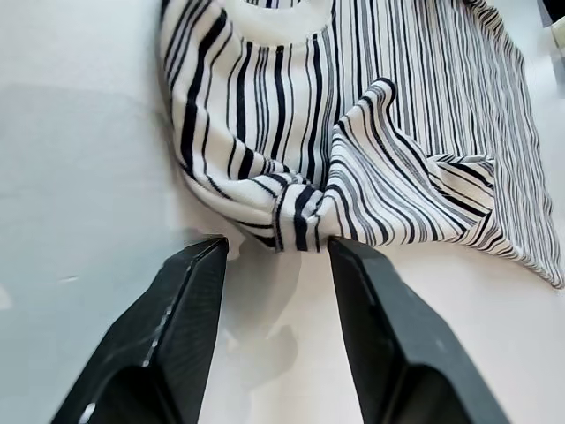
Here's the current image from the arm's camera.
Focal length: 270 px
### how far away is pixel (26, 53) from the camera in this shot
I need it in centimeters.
roughly 7.8 cm

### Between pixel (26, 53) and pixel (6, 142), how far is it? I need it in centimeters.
roughly 2.9 cm

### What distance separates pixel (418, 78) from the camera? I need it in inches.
roughly 7.5 in

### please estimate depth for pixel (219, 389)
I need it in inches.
roughly 3.8 in

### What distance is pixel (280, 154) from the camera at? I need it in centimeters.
roughly 11.1 cm

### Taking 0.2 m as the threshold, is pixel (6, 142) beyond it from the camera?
no

